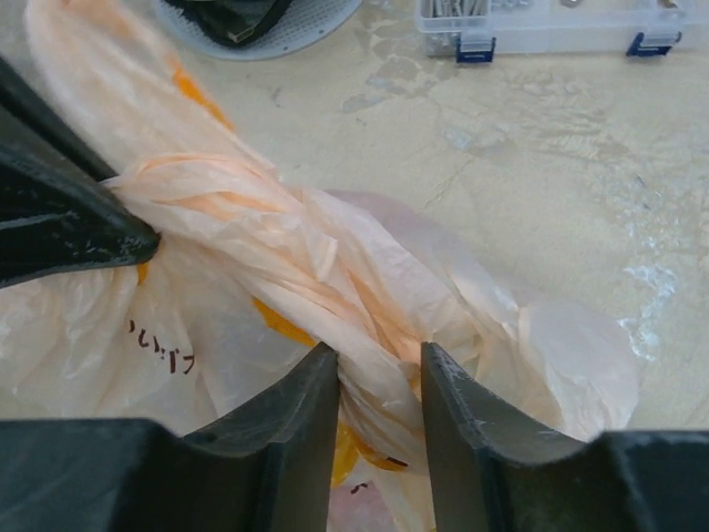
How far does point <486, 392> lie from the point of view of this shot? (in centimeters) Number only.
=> 10
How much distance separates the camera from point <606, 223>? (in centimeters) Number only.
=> 30
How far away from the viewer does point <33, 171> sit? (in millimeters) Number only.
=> 113
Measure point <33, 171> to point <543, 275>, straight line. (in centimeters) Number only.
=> 27
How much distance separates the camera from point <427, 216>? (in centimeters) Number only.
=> 32
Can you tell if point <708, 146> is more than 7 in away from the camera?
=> Yes.
